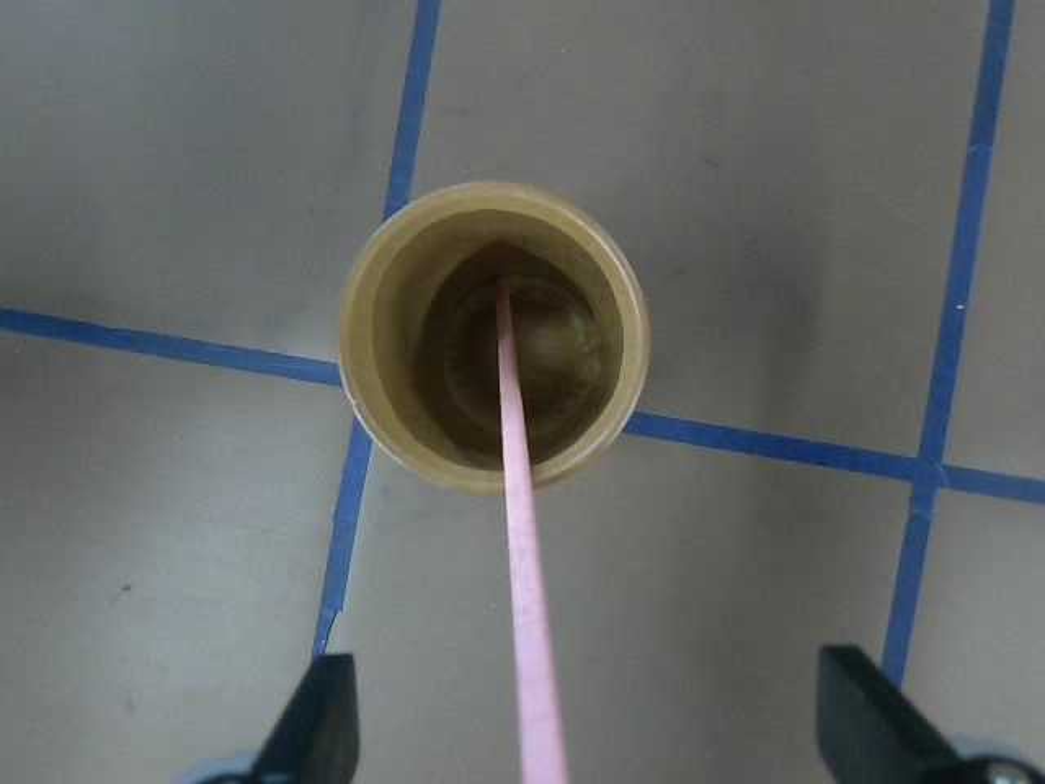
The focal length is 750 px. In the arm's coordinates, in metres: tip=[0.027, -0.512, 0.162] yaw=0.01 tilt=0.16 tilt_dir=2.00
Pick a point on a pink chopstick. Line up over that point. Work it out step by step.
Pink chopstick: at (542, 750)
Spot straight below the gripper: (583, 670)
Gap right in the image ≈ -0.007 m
Gap up in the image ≈ -0.002 m
Image right, in the arm's axes = (cos(yaw), sin(yaw)) = (cos(0.01), sin(0.01)) = (1.000, 0.010)
Image up, in the arm's axes = (-sin(yaw), cos(yaw)) = (-0.010, 1.000)
Move = gap right × image right + gap up × image up = -0.007 × (1.000, 0.010) + (-0.002) × (-0.010, 1.000) = (-0.007, -0.002) m
Target = tip + move = (0.027, -0.512) + (-0.007, -0.002) = (0.020, -0.514) m
Distance to move = √((-0.007)² + (-0.002)²) = 0.007 m
Already lined up (within 0.02 m)? 0.007 < 0.02, so yes
